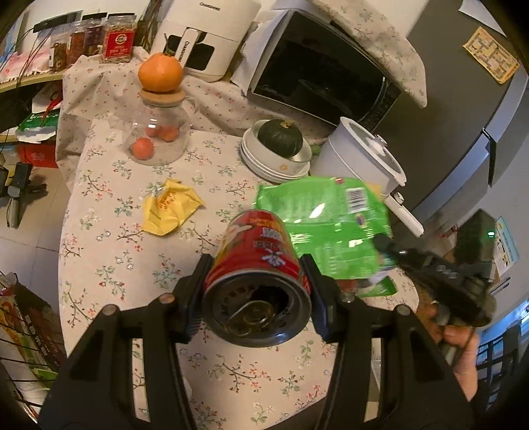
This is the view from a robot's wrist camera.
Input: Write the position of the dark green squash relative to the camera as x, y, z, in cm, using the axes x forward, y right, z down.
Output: (40.2, 5.0, -14.9)
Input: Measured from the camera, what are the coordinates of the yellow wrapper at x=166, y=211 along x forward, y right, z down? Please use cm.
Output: (27.4, -13.0, 0.4)
